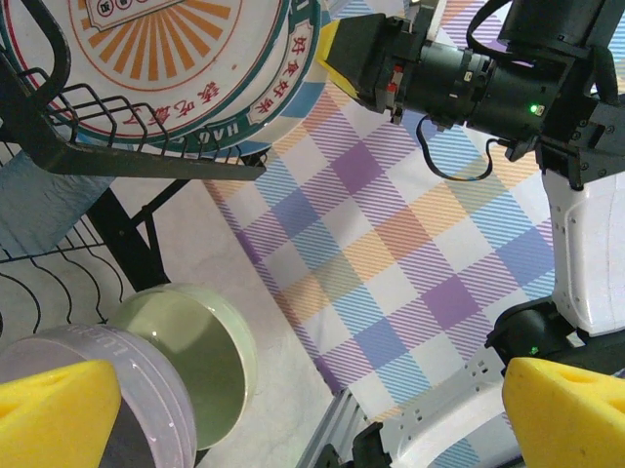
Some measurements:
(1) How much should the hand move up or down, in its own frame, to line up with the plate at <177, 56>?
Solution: up: 6.9 centimeters
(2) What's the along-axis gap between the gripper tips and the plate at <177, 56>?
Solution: 19.9 centimeters
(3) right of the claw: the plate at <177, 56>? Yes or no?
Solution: no
